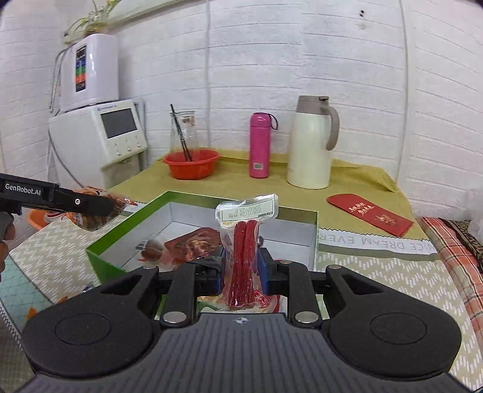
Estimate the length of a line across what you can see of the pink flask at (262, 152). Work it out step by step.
Actual span ≈ 19.9 cm
Opposite edges: (262, 178), (264, 113)
Apparent span = √((264 - 262)² + (178 - 113)²) = 65 px
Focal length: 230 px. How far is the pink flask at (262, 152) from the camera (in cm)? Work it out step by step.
Depth = focal length · actual span / apparent span = 230 · 19.9 / 65 = 70.4 cm
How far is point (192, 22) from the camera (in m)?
0.62
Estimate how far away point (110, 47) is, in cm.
60.7
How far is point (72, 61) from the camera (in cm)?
57.1
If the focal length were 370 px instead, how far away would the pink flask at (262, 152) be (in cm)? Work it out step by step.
Depth = focal length · actual span / apparent span = 370 · 19.9 / 65 = 113.3 cm
